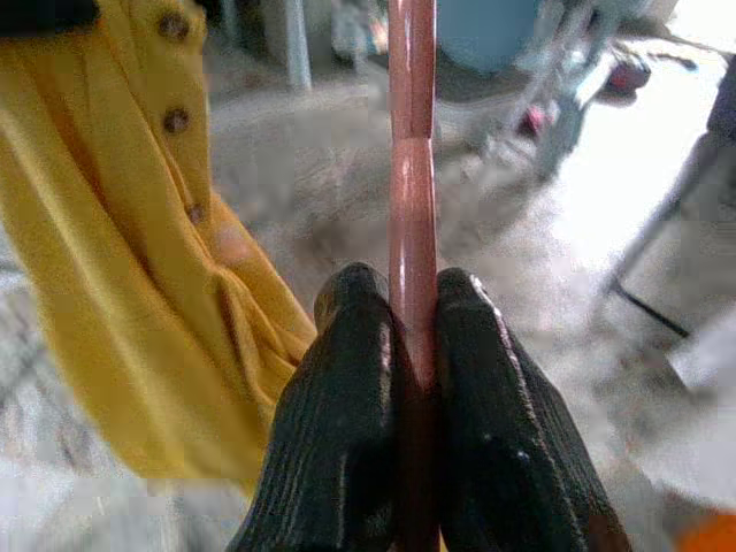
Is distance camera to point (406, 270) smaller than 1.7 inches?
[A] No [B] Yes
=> [A] No
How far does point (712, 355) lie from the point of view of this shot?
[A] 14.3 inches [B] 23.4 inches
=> [B] 23.4 inches
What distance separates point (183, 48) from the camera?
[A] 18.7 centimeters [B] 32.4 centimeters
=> [A] 18.7 centimeters
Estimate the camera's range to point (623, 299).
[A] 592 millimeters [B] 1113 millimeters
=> [B] 1113 millimeters
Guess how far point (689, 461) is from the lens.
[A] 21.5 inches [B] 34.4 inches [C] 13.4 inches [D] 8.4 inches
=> [A] 21.5 inches
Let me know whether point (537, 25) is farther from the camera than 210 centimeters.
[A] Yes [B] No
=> [B] No
